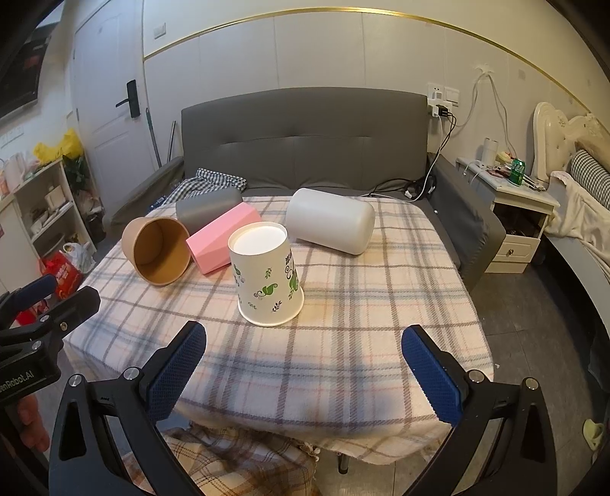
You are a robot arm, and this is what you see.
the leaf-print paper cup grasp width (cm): 5.5
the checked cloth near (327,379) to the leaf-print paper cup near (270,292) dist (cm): 9.0
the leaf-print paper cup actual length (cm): 10.0
